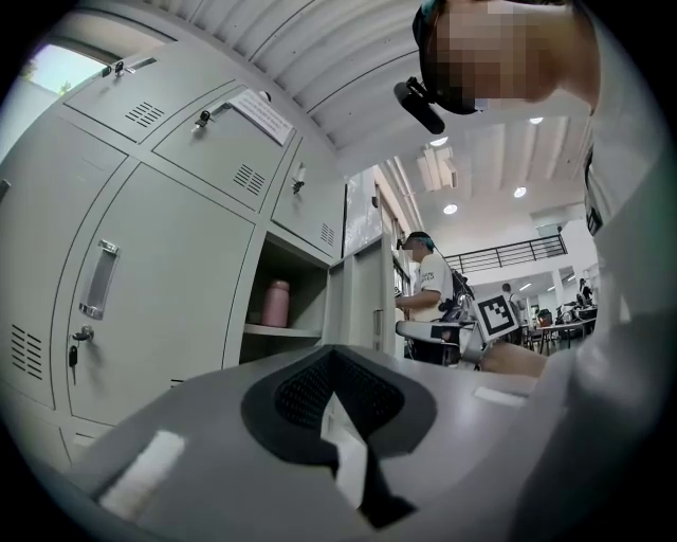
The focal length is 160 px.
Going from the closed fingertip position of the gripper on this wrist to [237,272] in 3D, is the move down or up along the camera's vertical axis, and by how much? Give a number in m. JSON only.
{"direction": "up", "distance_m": 0.044}

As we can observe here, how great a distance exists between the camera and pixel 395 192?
15.469 ft

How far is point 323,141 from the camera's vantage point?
4.453ft

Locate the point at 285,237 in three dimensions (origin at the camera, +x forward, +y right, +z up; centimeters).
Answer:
(39.2, -12.8, 7.7)

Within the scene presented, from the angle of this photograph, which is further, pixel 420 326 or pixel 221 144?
pixel 221 144

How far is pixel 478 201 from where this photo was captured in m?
4.43

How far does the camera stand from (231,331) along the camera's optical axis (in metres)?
0.25

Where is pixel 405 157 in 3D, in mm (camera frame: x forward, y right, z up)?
(3794, 1977, 3134)

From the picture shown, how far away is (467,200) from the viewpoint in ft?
15.24

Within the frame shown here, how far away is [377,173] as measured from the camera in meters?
4.01

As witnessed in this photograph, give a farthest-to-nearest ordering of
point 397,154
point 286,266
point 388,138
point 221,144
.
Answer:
point 397,154 → point 388,138 → point 286,266 → point 221,144

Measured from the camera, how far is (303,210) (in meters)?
0.46

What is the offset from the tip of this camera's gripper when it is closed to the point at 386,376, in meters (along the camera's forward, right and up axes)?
(-0.044, 0.016, 0.001)

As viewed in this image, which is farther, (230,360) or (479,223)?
(479,223)

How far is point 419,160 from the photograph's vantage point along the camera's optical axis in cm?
384.4

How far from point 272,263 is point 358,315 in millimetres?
326

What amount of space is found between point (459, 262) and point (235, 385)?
306.55 inches

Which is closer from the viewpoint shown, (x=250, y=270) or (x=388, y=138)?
(x=250, y=270)

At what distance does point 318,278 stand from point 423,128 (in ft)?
5.09

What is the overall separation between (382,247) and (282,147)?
439mm

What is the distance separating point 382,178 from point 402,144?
3.39 meters

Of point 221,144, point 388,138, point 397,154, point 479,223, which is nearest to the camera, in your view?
point 221,144

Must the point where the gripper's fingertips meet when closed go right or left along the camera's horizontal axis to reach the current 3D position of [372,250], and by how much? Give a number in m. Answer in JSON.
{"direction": "right", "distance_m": 0.078}

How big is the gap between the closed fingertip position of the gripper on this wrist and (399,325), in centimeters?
18.9

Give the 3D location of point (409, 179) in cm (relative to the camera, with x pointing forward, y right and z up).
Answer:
(444.6, 235.3, 281.1)

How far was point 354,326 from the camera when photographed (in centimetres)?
34.8

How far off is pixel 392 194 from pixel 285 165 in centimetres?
519.3
